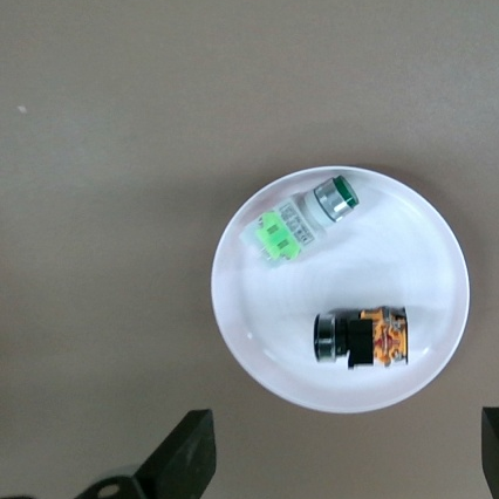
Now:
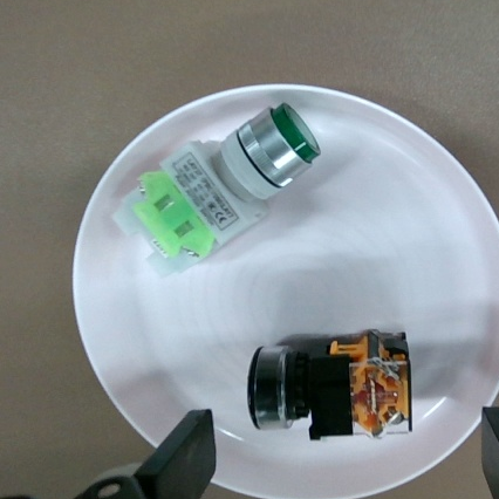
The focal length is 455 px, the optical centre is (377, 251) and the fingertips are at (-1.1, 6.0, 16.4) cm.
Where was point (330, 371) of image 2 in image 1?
[361, 327]
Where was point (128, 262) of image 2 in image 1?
[245, 261]
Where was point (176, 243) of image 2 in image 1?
[277, 251]
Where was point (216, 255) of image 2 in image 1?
[293, 259]
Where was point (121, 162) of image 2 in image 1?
[246, 205]
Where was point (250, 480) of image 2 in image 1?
[309, 397]
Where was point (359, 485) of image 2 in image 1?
[374, 400]
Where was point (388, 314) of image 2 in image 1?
[394, 295]
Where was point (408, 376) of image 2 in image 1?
[406, 331]
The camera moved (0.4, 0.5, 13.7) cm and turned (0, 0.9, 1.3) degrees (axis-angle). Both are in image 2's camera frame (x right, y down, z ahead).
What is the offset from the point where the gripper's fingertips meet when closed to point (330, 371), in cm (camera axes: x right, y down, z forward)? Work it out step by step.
Match in image 1: (361, 327)
Lens distortion: small
Corrected for the turn = (361, 327) rotated by (0, -0.9, -1.3) degrees = (356, 327)
Disparity in y = 327 - 371 = -44 px
Pixels from centre = 327 - 251 = 76 px
Depth = (focal length * move down - pixels from centre * move ahead) / disparity = (455 * 0.5 - 76 * 13.7) / (-44) = (227.5 - 1041.2) / (-44) = -813.7 / (-44) = 18.5 cm
Right of the camera = (x - centre x) * depth / focal length = (330 - 377) * 18.5 / 455 = -1.9 cm
Down from the camera = (y - centre y) * depth / focal length = (371 - 251) * 18.5 / 455 = 4.9 cm
From the fingertips = (right, down, depth) - fingertips = (-1.9, 4.9, 18.5) - (-1.1, 6.0, 16.4) = (-0.8, -1.1, 2.1) cm
Between the fingers? no
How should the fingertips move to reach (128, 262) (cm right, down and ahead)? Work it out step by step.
Match in image 1: (245, 261)
Lens distortion: small
Corrected for the turn = (245, 261) rotated by (0, -0.9, -1.3) degrees = (237, 264)
Disparity in x = 237 - 128 = 109 px
Pixels from centre = 237 - 377 = -140 px
Depth = (focal length * move right - pixels from centre * move ahead) / disparity = (455 * 0.4 - (-140) * 13.7) / 109 = (182 - (-1918)) / 109 = 2100 / 109 = 19.3 cm
Right of the camera = (x - centre x) * depth / focal length = (128 - 377) * 19.3 / 455 = -10.6 cm
Down from the camera = (y - centre y) * depth / focal length = (262 - 251) * 19.3 / 455 = 0.5 cm
From the fingertips = (right, down, depth) - fingertips = (-10.6, 0.5, 19.3) - (-1.1, 6.0, 16.4) = (-9.5, -5.5, 2.9) cm
Between the fingers? no
